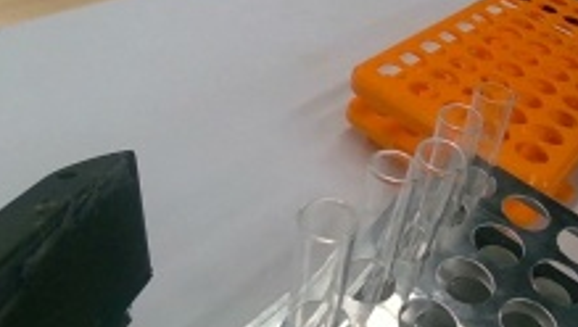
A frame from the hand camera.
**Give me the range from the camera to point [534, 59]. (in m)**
The camera is 0.353 m from point [534, 59].

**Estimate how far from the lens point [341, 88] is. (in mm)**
I'd estimate 387 mm.

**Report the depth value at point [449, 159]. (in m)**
Somewhere near 0.169 m.

